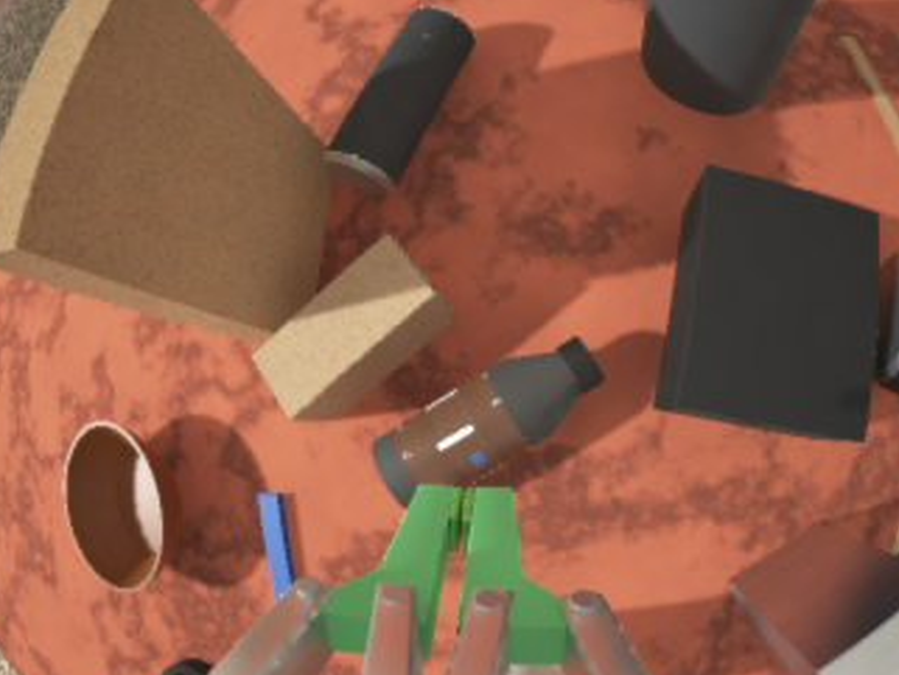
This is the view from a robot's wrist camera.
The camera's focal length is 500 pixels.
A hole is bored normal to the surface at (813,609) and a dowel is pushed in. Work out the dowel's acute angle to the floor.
0 degrees

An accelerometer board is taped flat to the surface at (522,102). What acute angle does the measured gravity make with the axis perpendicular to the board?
0 degrees

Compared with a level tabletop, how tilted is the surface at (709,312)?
0 degrees

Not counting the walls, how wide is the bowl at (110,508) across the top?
12cm

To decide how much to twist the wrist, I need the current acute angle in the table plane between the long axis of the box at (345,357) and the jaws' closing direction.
40 degrees

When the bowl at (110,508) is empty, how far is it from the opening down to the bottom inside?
4cm

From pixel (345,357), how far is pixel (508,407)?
9cm

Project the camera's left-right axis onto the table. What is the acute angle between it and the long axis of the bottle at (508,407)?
30 degrees

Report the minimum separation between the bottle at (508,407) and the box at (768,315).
3cm

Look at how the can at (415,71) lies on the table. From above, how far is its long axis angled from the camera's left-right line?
66 degrees

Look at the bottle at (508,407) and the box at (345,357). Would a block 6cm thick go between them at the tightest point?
no

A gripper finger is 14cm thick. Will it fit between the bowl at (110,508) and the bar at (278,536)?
no

